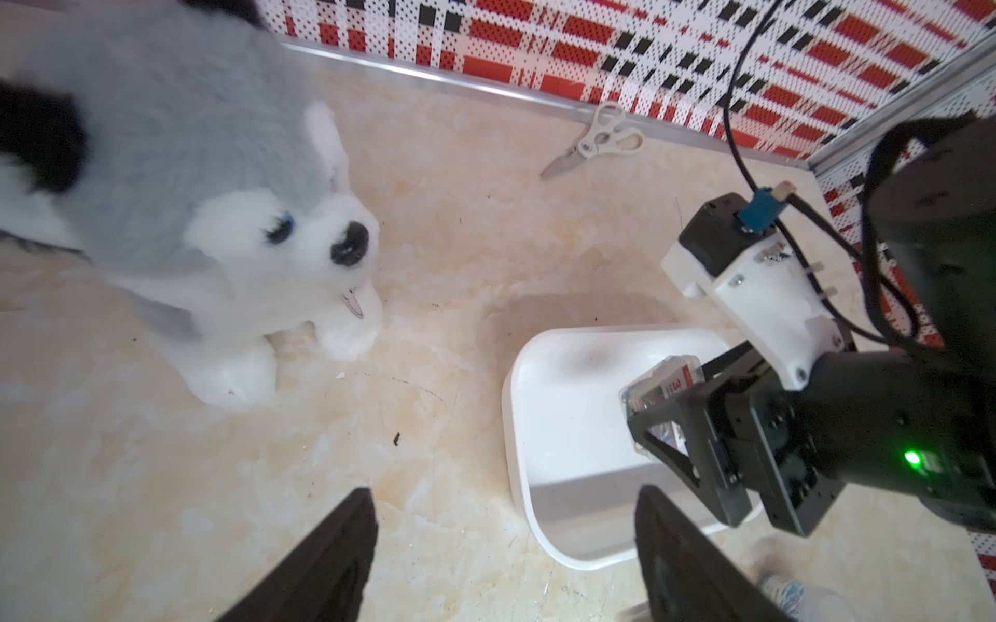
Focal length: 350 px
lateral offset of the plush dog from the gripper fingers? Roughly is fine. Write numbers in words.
Left ten centimetres.

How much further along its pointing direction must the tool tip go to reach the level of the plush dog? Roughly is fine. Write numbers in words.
Five centimetres.

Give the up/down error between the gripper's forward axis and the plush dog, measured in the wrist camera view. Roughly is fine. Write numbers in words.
Up eight centimetres.

